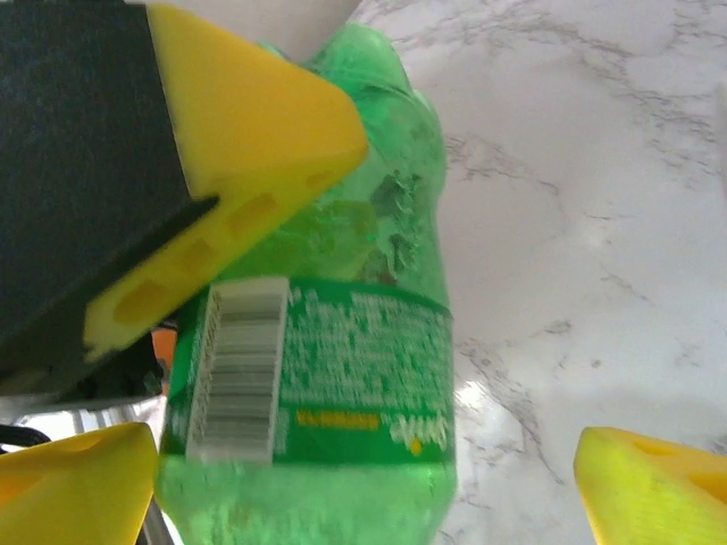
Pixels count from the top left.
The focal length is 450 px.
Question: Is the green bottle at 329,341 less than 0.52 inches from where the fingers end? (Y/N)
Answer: N

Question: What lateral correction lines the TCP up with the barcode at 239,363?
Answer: left: 2.2 centimeters

